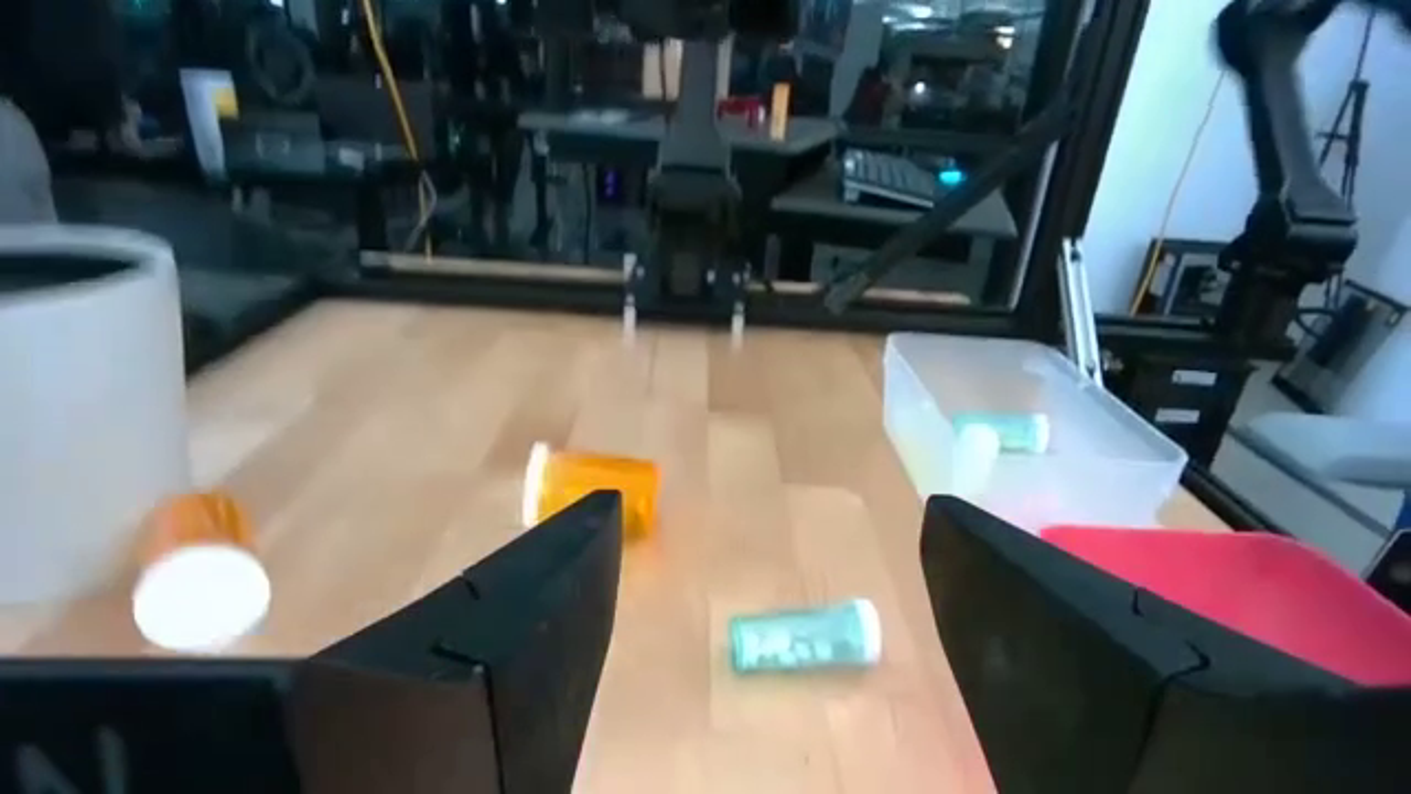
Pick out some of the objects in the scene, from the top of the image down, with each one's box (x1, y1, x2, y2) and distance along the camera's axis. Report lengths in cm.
black keyboard: [842, 150, 939, 210], 116.7 cm
white cylindrical container: [0, 225, 192, 604], 29.6 cm
clear plastic container: [884, 333, 1186, 532], 36.5 cm
teal pill bottle: [952, 412, 1052, 454], 48.9 cm
orange pill bottle: [523, 443, 659, 540], 38.0 cm
orange pill bottle: [132, 492, 271, 653], 28.7 cm
red plastic bin: [1041, 527, 1411, 686], 30.6 cm
teal pill bottle: [728, 598, 882, 673], 30.5 cm

